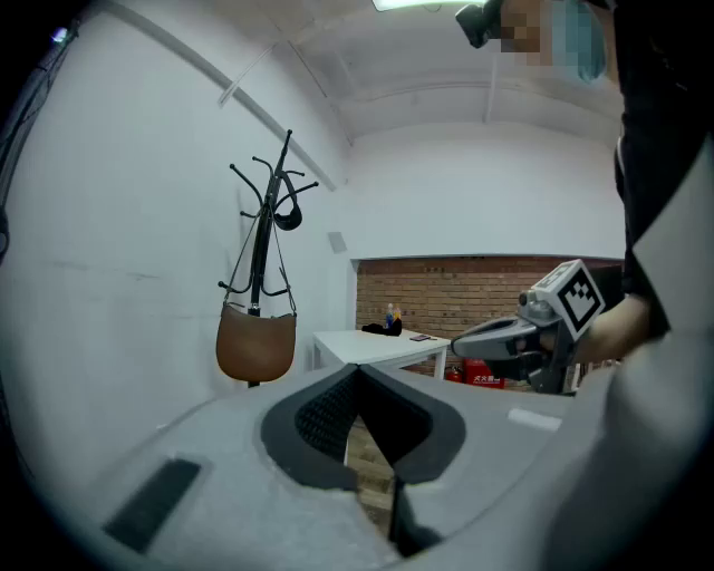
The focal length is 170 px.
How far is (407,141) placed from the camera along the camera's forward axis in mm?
1573

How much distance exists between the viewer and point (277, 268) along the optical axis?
1.03 meters

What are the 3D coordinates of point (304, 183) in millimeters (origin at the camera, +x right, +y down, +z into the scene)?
(-439, -814, 1214)

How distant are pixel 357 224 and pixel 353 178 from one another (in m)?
0.61

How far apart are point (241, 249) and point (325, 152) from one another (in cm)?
126.1

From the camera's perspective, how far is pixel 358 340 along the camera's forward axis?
105.1 centimetres

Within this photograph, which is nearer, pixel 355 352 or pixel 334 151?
pixel 355 352

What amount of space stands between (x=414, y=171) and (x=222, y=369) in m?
2.08

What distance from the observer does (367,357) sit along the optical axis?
73.7 centimetres

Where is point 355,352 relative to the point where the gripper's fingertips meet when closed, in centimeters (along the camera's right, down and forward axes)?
(-2.2, 29.0, 68.6)

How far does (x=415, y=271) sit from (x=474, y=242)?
59.6cm

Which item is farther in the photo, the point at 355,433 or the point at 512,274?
the point at 512,274

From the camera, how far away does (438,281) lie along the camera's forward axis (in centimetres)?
147.0

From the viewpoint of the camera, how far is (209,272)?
62.7cm

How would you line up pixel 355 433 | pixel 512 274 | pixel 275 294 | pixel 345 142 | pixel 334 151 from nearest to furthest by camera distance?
pixel 275 294, pixel 355 433, pixel 512 274, pixel 334 151, pixel 345 142

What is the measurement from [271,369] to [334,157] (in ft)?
6.22

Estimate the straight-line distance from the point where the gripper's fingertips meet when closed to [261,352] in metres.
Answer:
0.52

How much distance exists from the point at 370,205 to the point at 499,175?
1356 millimetres

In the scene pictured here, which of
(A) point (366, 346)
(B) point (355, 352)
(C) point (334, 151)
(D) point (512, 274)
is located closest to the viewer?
(B) point (355, 352)

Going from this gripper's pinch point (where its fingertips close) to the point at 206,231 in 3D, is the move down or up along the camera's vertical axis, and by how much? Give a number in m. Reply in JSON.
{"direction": "up", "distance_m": 0.294}

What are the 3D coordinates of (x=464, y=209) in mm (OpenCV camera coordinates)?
(971, -682, 1316)

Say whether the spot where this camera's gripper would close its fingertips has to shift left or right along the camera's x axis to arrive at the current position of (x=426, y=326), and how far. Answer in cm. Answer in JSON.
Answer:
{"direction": "right", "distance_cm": 62.5}

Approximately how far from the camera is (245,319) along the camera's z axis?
1.600 ft

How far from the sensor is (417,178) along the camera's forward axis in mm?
1497

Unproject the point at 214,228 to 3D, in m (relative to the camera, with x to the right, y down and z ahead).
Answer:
(-0.680, -0.264, 0.636)

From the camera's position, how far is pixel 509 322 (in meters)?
0.17

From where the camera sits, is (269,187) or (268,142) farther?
(268,142)
